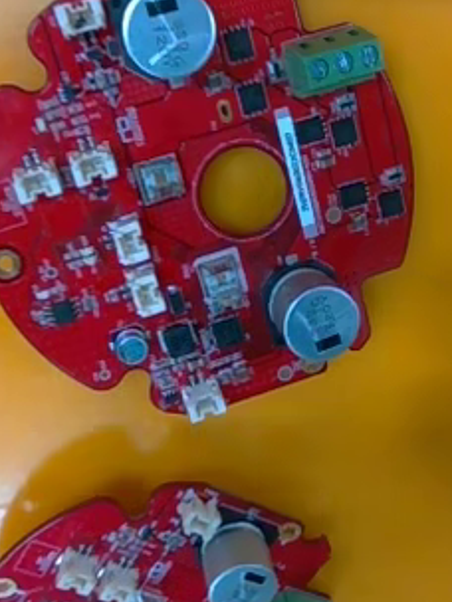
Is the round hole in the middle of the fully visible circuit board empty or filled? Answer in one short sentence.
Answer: The hole is empty, with the surface underneath showing through it.
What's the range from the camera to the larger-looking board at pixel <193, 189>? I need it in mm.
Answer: 158
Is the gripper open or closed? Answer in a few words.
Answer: Can't tell, no gripper visible.
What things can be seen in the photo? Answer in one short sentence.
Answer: Two red circuit boards with electronic parts on them are on a yellow-orange surface.
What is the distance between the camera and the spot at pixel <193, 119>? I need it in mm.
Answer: 154
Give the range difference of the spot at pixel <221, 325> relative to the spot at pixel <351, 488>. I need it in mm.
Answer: -30
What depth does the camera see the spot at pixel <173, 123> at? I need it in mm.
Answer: 153
